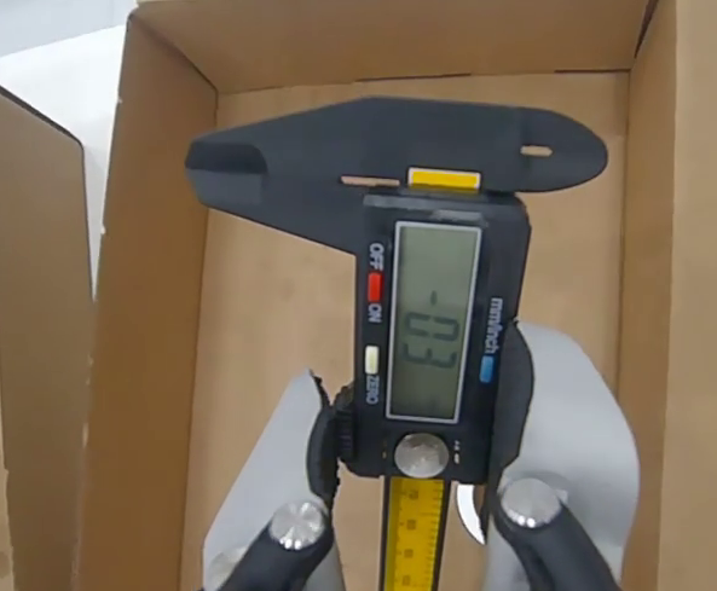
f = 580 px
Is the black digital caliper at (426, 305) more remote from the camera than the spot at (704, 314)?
no

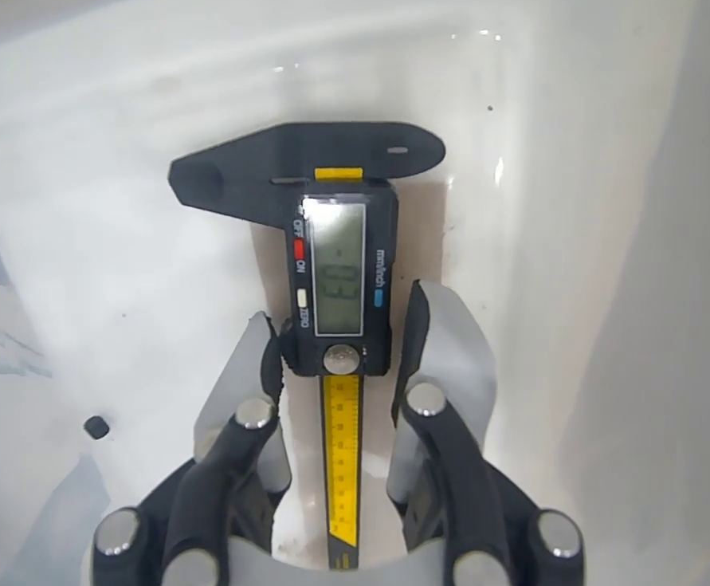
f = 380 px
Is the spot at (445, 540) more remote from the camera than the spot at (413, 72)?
no

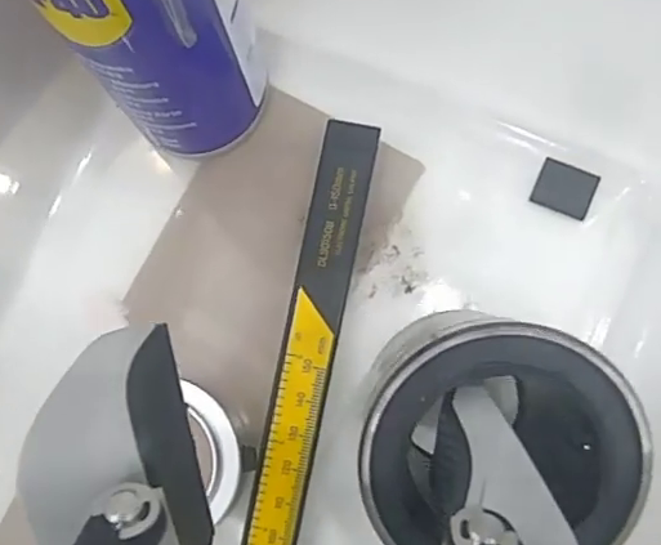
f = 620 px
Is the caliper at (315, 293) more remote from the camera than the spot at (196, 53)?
yes

